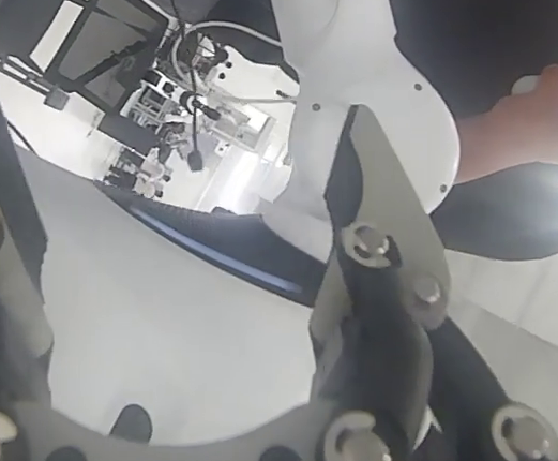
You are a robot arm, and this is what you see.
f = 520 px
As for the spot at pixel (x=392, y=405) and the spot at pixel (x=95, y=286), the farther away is the spot at pixel (x=95, y=286).
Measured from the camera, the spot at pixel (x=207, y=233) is 37.8 centimeters away.
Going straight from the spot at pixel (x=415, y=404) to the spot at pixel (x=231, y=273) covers 26.9 centimeters.
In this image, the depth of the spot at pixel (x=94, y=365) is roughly 31.0 centimeters.
